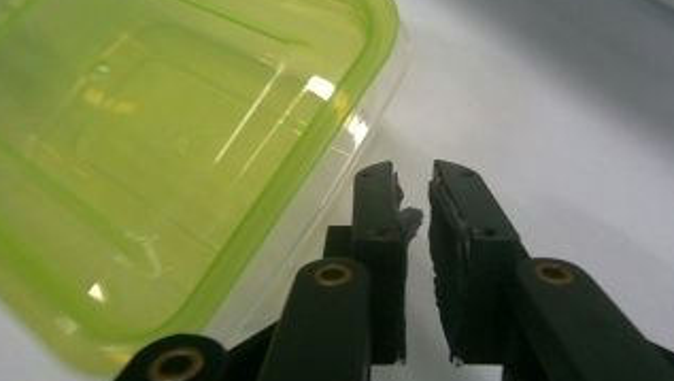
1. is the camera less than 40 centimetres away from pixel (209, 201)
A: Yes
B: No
A
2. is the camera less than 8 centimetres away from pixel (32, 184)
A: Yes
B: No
B
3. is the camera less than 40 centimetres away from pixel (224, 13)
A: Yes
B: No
A
